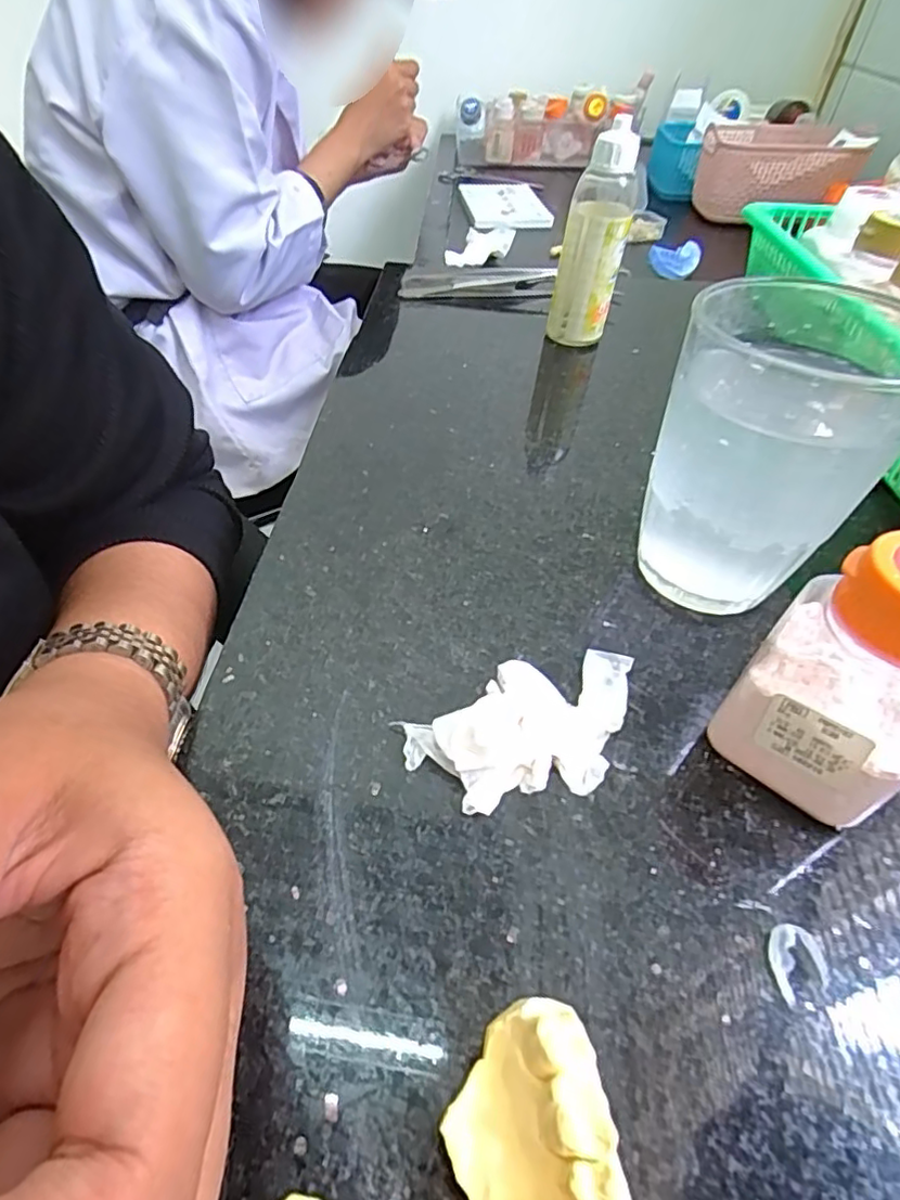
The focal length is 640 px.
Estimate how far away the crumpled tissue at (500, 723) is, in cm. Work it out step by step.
Edges: (402, 752), (626, 707)
True span: about 6.6 cm
Span in pixels = sqrt((626 - 402)^2 + (752 - 707)^2) = 228 px
Distance = focal length * true span / span in pixels = 640 * 6.6 / 228 = 18.5 cm
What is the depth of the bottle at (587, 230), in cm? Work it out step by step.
Edges: (628, 115), (566, 347)
True span: about 12.9 cm
Span in pixels = sqrt((628 - 566)^2 + (347 - 115)^2) = 240 px
Distance = focal length * true span / span in pixels = 640 * 12.9 / 240 = 34.4 cm
